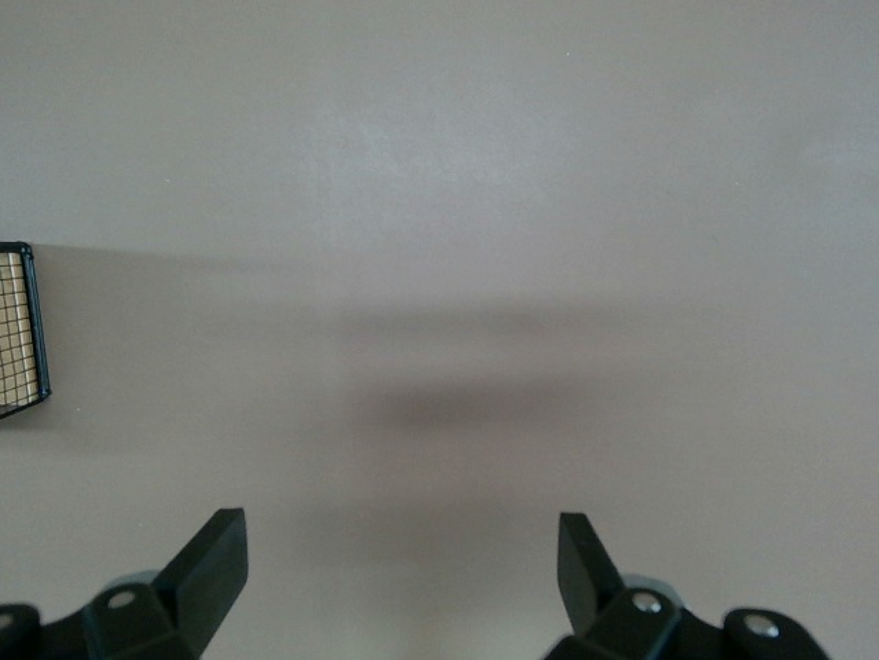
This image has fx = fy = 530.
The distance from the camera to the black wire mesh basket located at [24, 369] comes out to 20.2 inches.
